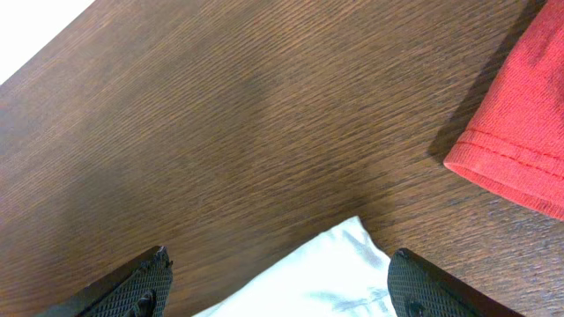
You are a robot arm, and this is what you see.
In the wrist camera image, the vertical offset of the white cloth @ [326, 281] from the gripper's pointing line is 34mm down.
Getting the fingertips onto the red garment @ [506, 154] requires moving 82mm to the right, 30mm up and 22mm forward.
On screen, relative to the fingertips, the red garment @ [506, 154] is higher.
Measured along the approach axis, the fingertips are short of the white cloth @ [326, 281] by 23mm.
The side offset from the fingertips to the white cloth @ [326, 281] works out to 21mm to the right.
